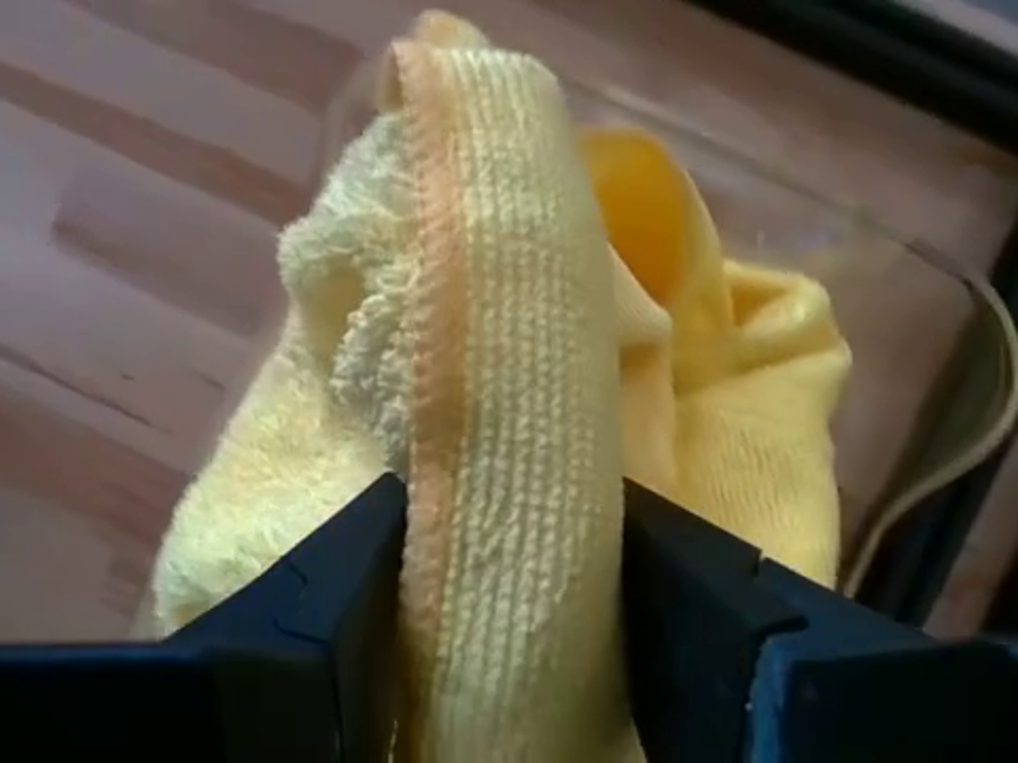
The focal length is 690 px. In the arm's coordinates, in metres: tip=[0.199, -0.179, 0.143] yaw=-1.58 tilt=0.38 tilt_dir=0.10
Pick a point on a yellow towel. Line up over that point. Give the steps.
Yellow towel: pixel (495, 342)
Spot straight below the gripper: (510, 501)
Gap right in the picture ≈ -0.003 m
Gap up in the picture ≈ 0.023 m
Picture right, in the arm's axes = (cos(yaw), sin(yaw)) = (cos(-1.58), sin(-1.58)) = (-0.009, -1.000)
Picture up, in the arm's axes = (-sin(yaw), cos(yaw)) = (1.000, -0.009)
Move = gap right · picture right + gap up · picture up = -0.003 · (-0.009, -1.000) + 0.023 · (1.000, -0.009) = (0.023, 0.003) m
Goal = tip + move = (0.199, -0.179) + (0.023, 0.003) = (0.222, -0.176) m
Length of the move = √(0.023² + 0.003²) = 0.023 m
Lined up already (within 0.02 m)? 0.023 ≥ 0.02, so no
